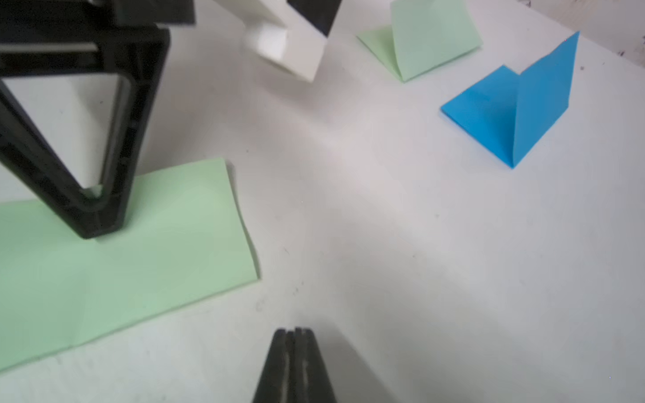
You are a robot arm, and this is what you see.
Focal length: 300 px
**Pixel (191, 345) — depth? I need it in centimeters.**
11.0 centimetres

**With pixel (215, 269) as zero, what's the depth of pixel (579, 305)? I need it in centimeters.**
4.2 centimetres

**What's the range from the camera to pixel (254, 332)? I need it in centimeters.**
11.8 centimetres

**Where along the depth axis is the folded green paper located at (426, 34), counting from the camera? I need it in centimeters.**
24.9 centimetres

**I want to know how far pixel (571, 254) is from the camera. I need it in centimeters.**
18.4 centimetres

**Which one is more in the foreground, pixel (423, 236) or pixel (272, 285)?**
pixel (272, 285)

